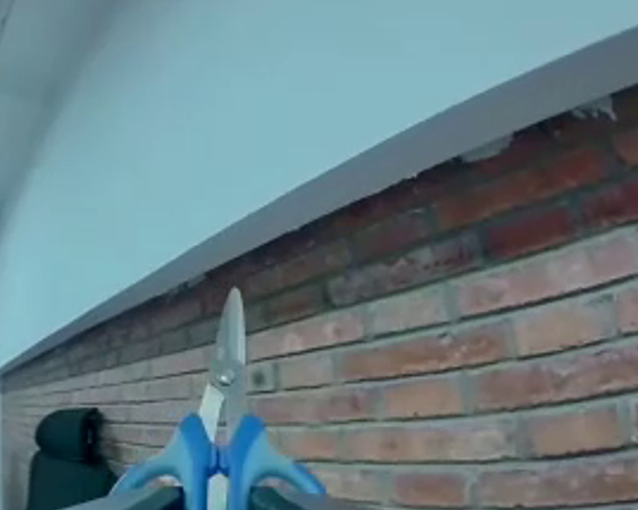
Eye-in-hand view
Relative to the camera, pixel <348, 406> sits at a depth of 51.0 centimeters.
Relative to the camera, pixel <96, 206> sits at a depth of 91.1 centimeters.
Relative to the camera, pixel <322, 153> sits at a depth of 47.2 centimeters.
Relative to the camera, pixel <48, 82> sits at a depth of 171.5 centimeters.
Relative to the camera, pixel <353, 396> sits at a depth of 50.9 centimeters.
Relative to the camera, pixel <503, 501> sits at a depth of 36.5 centimeters.
